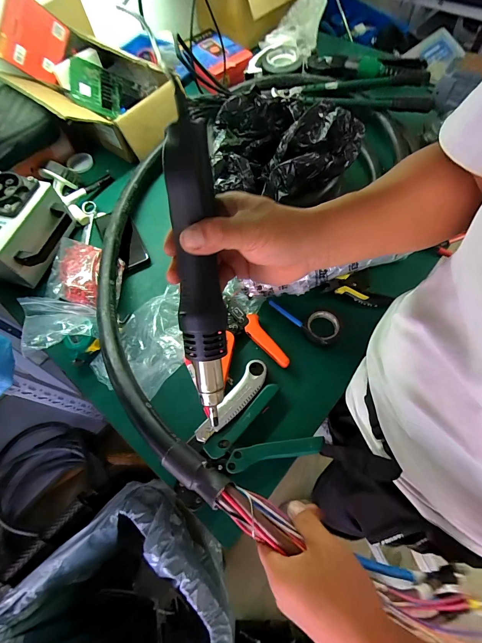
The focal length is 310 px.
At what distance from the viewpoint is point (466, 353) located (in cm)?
23.3

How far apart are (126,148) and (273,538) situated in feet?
2.646

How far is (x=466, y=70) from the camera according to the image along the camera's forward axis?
0.629 meters

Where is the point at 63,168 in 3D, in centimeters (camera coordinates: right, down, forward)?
(-38.2, -32.9, 65.8)

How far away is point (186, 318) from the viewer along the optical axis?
0.823 ft

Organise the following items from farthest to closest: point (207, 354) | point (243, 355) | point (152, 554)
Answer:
point (152, 554), point (243, 355), point (207, 354)

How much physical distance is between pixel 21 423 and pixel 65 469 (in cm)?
22.7

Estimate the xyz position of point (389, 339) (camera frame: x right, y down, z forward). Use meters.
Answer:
(0.171, 0.021, 0.351)

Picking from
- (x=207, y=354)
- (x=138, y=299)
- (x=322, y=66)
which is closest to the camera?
(x=207, y=354)

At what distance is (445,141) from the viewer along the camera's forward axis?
0.273m

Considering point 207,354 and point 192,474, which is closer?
point 207,354

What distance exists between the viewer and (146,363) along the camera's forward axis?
0.477 metres

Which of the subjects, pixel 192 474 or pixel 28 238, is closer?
pixel 192 474

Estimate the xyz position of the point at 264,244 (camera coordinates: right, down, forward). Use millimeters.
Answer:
(19, -60, 241)

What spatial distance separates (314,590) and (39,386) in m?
0.777

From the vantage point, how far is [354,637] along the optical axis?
219 mm

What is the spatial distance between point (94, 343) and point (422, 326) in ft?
1.565

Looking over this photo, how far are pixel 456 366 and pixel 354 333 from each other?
292 mm

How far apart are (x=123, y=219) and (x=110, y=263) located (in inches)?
4.86

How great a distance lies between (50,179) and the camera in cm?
70.0

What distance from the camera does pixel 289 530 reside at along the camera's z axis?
0.290m

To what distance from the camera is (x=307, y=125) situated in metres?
0.586

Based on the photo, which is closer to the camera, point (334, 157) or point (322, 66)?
point (334, 157)
